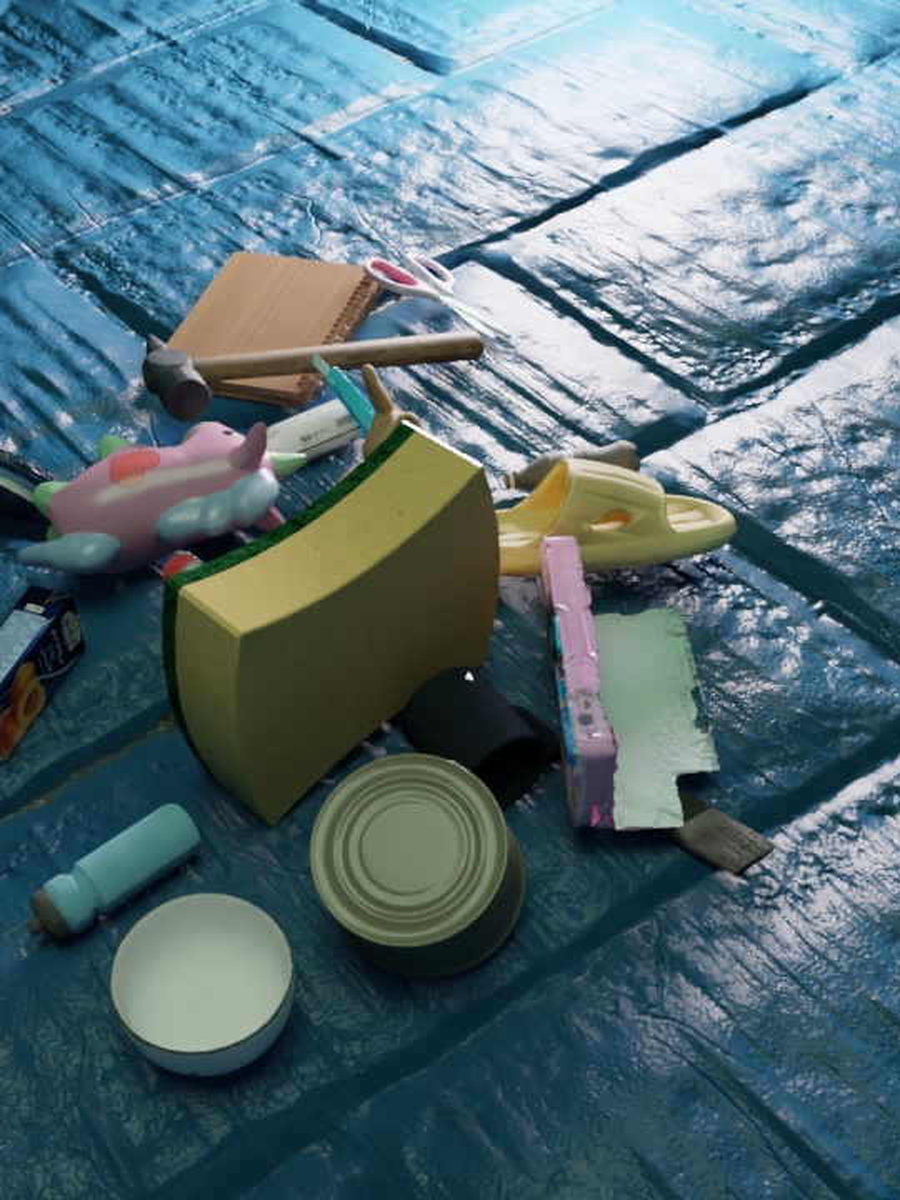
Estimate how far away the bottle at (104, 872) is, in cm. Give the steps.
Edge pixels: (29, 930), (193, 820)
Actual size ≈ 13.4 cm
Size in pixels = √((193 - 29)² + (930 - 820)²) = 197 px
Focal length ≈ 1530 px
Depth = focal length · actual size / size in pixels = 1530 · 13.4 / 197 = 104.1 cm
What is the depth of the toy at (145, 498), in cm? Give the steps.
Edge pixels: (34, 502), (304, 460)
Actual size ≈ 22.4 cm
Size in pixels = √((304 - 34)² + (502 - 460)²) = 273 px
Depth = focal length · actual size / size in pixels = 1530 · 22.4 / 273 = 125.5 cm
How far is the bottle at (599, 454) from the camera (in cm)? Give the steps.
Edge pixels: (505, 477), (638, 453)
Actual size ≈ 11.2 cm
Size in pixels = √((638 - 505)² + (477 - 453)²) = 135 px
Depth = focal length · actual size / size in pixels = 1530 · 11.2 / 135 = 126.9 cm
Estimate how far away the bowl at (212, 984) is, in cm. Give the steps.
Edge pixels: (109, 984), (294, 984)
Actual size ≈ 11.5 cm
Size in pixels = 294 - 109 = 185 px
Depth = focal length · actual size / size in pixels = 1530 · 11.5 / 185 = 95.1 cm
